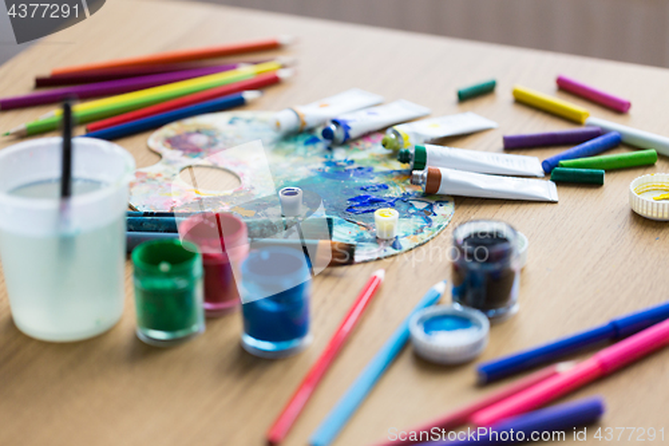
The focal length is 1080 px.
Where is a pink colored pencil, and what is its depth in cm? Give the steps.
Location: (323, 362)
Edge pixels: (270, 443), (381, 269)
Size in the image = sqrt((381 - 270)^2 + (443 - 269)^2) = 206 px
Physical size ≈ 9.7 cm
Depth = focal length * physical size / size in the image = 1080 * 9.7 / 206 = 50.9 cm
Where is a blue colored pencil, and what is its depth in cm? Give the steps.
Location: (174, 115)
Edge pixels: (82, 135), (260, 93)
Size in the image = sqrt((260 - 82)^2 + (135 - 93)^2) = 183 px
Physical size ≈ 12.4 cm
Depth = focal length * physical size / size in the image = 1080 * 12.4 / 183 = 73.2 cm
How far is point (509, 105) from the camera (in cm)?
77.0
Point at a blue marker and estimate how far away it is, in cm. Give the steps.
Location: (535, 425)
Edge pixels: (416, 445), (604, 407)
Size in the image = sqrt((604 - 416)^2 + (445 - 407)^2) = 192 px
Physical size ≈ 8.6 cm
Depth = focal length * physical size / size in the image = 1080 * 8.6 / 192 = 48.4 cm
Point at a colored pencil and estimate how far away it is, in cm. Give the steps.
Location: (143, 99)
Edge pixels: (10, 131), (280, 64)
Size in the image = sqrt((280 - 10)^2 + (131 - 64)^2) = 278 px
Physical size ≈ 19.4 cm
Depth = focal length * physical size / size in the image = 1080 * 19.4 / 278 = 75.4 cm
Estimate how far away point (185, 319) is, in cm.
53.4
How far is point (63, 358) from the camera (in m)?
0.53
